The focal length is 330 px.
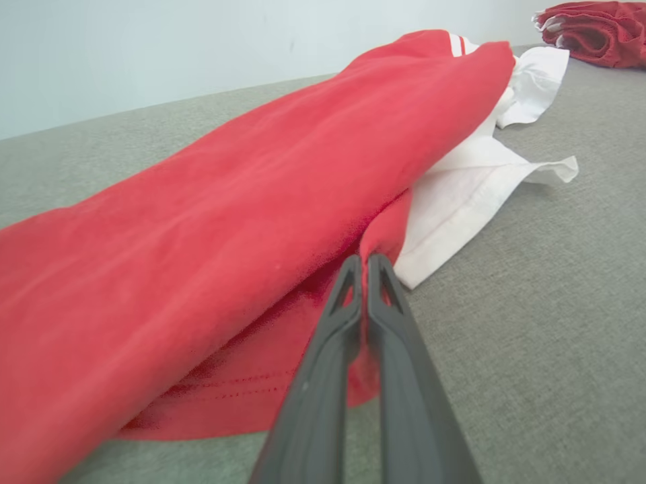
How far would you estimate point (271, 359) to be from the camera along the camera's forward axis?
0.416ft

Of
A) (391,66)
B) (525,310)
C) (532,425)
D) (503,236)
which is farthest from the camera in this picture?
(391,66)

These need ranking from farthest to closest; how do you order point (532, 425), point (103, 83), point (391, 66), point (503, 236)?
point (103, 83) → point (391, 66) → point (503, 236) → point (532, 425)

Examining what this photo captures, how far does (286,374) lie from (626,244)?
191mm

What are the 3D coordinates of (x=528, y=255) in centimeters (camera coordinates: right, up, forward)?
(10.5, -0.6, 15.3)

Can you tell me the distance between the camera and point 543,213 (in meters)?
0.172

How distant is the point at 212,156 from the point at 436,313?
151 mm

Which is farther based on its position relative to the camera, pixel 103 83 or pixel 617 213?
pixel 103 83

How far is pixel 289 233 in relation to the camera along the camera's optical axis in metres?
0.135

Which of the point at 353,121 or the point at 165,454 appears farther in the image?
the point at 353,121

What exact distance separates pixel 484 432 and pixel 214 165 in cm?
18.4

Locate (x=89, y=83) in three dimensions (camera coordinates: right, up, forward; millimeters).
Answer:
(-312, 213, 463)

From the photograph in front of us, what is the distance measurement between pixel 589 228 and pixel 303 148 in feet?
0.539

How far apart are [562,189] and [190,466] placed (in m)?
0.234

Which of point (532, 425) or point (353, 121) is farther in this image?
point (353, 121)

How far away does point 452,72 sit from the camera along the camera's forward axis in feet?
0.589

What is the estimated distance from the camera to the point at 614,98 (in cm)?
28.1

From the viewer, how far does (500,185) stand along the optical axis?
16.2cm

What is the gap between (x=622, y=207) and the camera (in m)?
0.174

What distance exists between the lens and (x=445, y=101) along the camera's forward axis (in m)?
0.162

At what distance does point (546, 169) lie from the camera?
6.56 inches

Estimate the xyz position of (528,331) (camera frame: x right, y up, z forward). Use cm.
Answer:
(8.9, -3.8, 12.8)

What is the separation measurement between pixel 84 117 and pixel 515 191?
0.558 metres
